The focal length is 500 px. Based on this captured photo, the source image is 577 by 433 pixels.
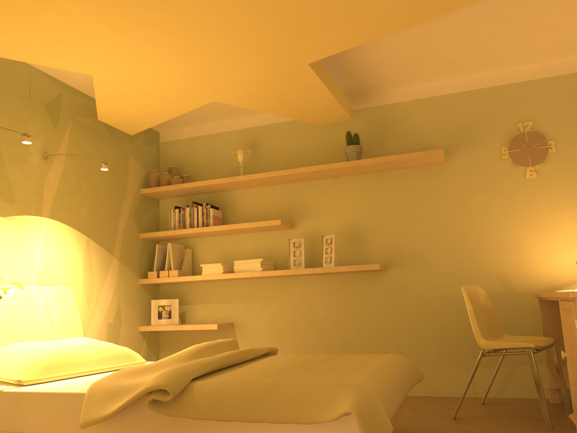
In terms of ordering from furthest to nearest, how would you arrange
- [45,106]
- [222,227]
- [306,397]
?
1. [222,227]
2. [45,106]
3. [306,397]

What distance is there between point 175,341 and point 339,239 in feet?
5.72

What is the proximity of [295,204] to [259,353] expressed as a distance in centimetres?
175

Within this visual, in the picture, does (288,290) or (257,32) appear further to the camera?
(288,290)

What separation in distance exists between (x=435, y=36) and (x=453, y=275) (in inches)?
67.3

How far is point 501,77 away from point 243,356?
2885 millimetres

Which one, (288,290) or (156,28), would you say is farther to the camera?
(288,290)

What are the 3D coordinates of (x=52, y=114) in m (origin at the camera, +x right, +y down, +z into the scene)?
(-1.69, -0.73, 3.58)

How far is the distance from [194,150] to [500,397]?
3.25 meters

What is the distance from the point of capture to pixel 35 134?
11.2 feet

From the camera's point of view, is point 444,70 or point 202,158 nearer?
point 444,70

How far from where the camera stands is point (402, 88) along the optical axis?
4074mm

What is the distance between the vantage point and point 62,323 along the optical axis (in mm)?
3271

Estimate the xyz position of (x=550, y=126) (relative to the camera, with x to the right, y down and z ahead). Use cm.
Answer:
(193, -67, 367)

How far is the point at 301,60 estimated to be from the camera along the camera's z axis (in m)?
3.00

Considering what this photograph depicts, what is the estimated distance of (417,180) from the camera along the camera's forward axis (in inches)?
155

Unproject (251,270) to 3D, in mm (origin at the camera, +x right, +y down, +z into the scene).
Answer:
(-299, 435, 4044)

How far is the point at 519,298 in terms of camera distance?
3576 mm

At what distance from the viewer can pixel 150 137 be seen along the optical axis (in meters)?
4.71

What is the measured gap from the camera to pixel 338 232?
4.10 m

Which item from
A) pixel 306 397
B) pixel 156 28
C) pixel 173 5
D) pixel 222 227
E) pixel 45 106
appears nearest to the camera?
pixel 306 397

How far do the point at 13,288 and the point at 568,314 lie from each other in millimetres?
3087

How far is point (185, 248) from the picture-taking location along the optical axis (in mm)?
4567
